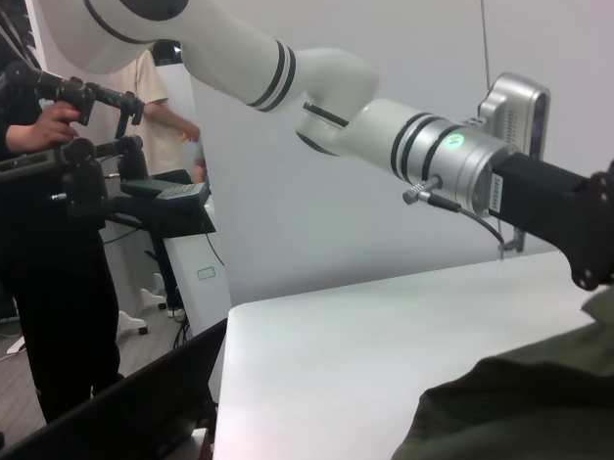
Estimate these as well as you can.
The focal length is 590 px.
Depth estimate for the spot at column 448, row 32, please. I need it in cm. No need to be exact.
81 cm
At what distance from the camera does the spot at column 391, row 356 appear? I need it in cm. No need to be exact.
58 cm
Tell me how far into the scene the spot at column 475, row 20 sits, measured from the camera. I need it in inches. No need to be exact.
32 in
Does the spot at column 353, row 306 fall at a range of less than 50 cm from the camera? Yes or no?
No
